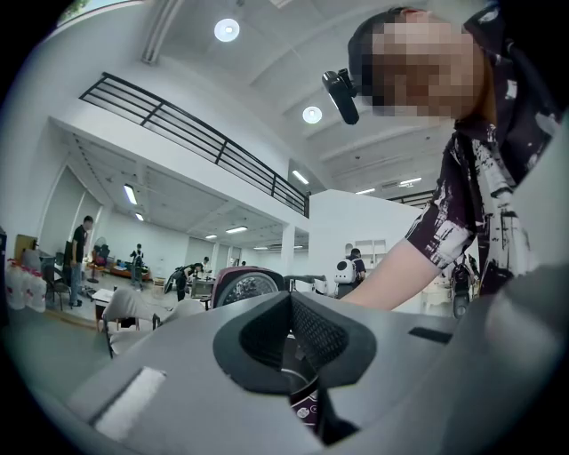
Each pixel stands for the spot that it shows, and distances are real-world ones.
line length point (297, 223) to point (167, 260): 5.62 m
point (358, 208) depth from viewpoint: 3.29 m
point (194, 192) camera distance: 2.58 m
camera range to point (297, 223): 3.79 m
